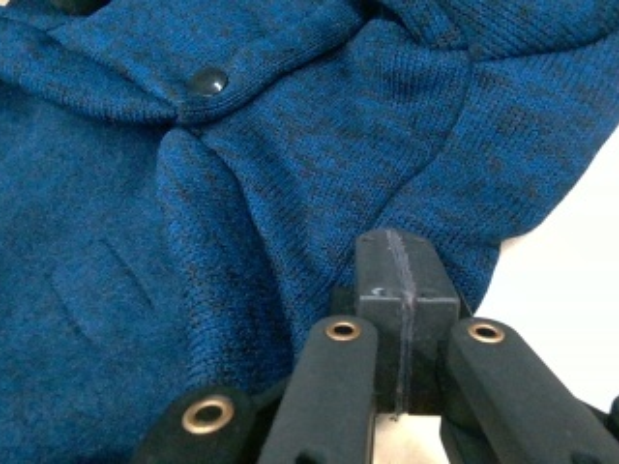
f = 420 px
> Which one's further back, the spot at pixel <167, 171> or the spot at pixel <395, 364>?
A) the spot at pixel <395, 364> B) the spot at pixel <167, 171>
B)
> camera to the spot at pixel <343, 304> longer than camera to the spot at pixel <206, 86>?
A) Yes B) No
B)
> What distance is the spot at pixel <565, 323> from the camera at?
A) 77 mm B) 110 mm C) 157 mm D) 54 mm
B)
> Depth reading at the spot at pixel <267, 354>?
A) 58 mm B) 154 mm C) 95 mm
C)
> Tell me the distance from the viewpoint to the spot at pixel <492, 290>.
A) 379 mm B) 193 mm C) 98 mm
C)
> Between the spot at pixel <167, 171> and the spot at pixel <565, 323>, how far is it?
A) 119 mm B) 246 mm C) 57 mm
A)
